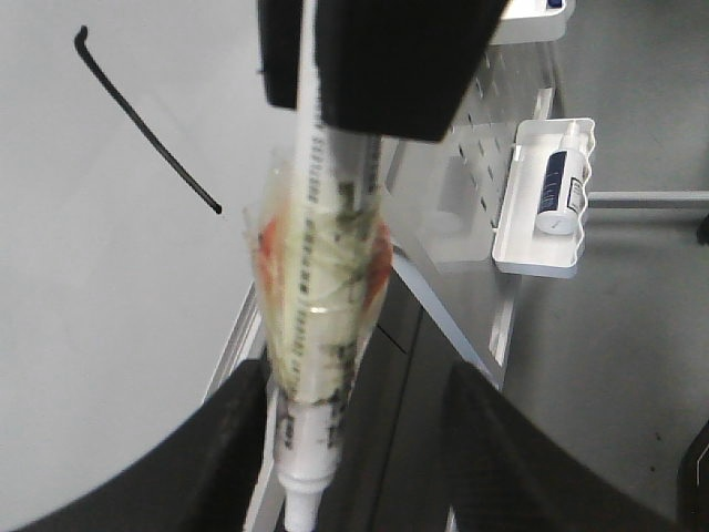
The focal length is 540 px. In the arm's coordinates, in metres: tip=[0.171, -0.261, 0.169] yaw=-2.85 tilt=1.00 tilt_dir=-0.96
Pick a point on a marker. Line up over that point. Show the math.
Marker: pixel (320, 333)
Where the gripper would land: (353, 399)
Error right in the image: about 0.003 m
Error up in the image: about 0.005 m
Image right, in the arm's axes = (cos(yaw), sin(yaw)) = (cos(-2.85), sin(-2.85)) = (-0.958, -0.287)
Image up, in the arm's axes = (-sin(yaw), cos(yaw)) = (0.287, -0.958)
Move = error right * image right + error up * image up = 0.003 * (-0.958, -0.287) + 0.005 * (0.287, -0.958) = (-0.001, -0.006) m
New position = tip + move = (0.171, -0.261) + (-0.001, -0.006) = (0.170, -0.267) m
Distance to move = sqrt((-0.001)^2 + (-0.006)^2) = 0.006 m
Lined up before the move (within 0.02 m)? 0.006 < 0.02, so yes
